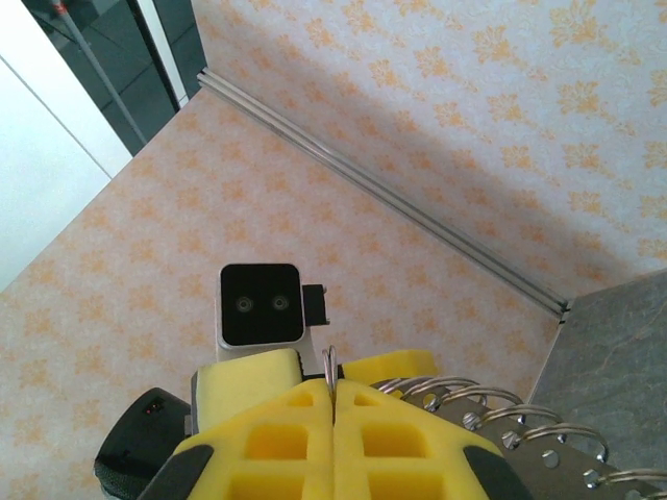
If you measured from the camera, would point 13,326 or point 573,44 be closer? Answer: point 573,44
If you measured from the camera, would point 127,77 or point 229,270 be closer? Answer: point 229,270
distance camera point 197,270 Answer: 817 millimetres
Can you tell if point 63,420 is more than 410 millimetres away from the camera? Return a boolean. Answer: true
